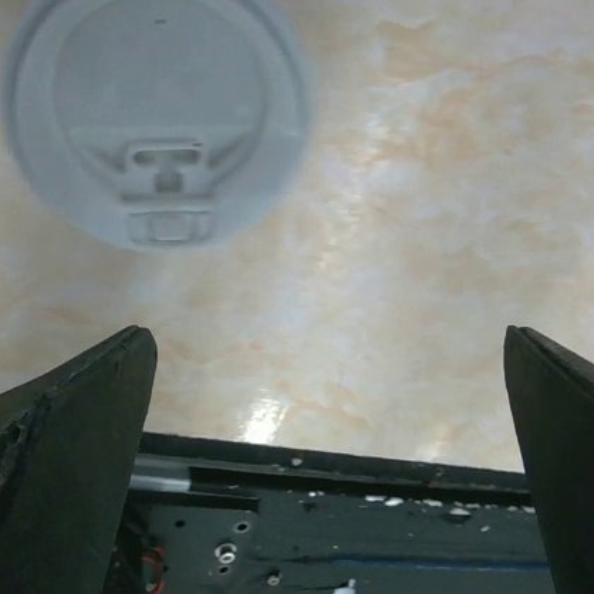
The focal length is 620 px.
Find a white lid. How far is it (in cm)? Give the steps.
Position in the image: (155, 97)
Opposite edges: (2, 96), (307, 96)
Span in pixels = 307 - 2 = 305 px
Physical span ≈ 8.4 cm
Depth = focal length * physical span / span in pixels = 620 * 8.4 / 305 = 17.1 cm
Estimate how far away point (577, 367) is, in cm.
11.3
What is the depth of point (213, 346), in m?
0.335
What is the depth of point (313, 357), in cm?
35.6
